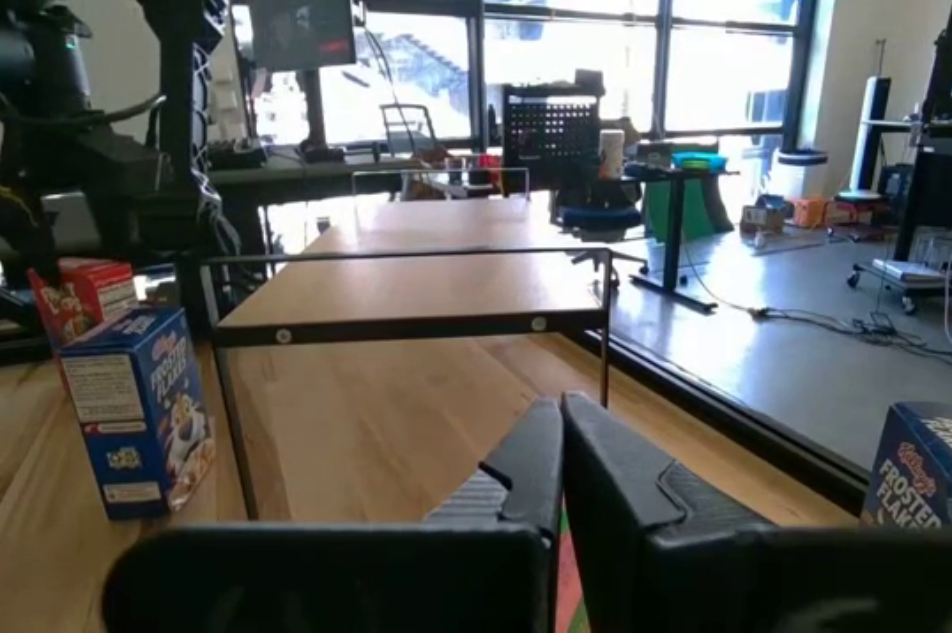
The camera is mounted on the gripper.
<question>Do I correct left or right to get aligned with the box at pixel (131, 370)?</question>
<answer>left</answer>
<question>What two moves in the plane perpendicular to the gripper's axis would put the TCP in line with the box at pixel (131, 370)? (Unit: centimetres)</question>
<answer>left by 23.2 centimetres; down by 9.1 centimetres</answer>
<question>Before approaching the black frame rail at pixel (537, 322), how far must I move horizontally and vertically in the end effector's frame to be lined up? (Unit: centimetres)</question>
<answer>right by 0.3 centimetres; down by 5.0 centimetres</answer>
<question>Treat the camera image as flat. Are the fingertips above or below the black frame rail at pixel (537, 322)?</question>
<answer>below</answer>
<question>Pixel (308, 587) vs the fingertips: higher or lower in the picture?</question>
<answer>lower</answer>
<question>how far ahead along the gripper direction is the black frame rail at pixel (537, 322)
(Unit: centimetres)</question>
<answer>17.7 centimetres</answer>
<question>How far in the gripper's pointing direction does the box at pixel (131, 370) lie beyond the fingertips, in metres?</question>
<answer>0.205 metres</answer>
